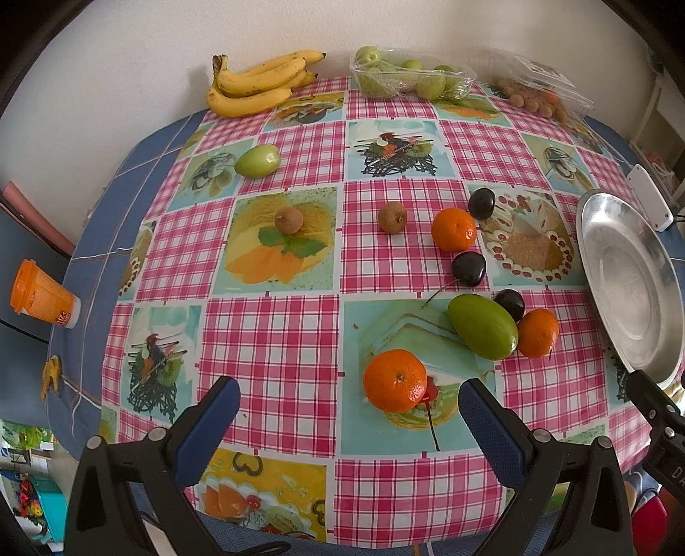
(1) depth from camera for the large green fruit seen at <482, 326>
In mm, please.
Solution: It's 154mm away.
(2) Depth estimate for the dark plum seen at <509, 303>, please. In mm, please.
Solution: I'd estimate 164mm.
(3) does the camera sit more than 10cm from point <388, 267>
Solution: yes
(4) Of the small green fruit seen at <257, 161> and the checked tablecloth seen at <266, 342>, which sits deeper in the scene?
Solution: The small green fruit is more distant.
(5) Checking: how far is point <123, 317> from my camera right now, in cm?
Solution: The camera is 22.9cm from point <123, 317>.
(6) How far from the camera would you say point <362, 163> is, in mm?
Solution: It's roughly 257mm from the lens.
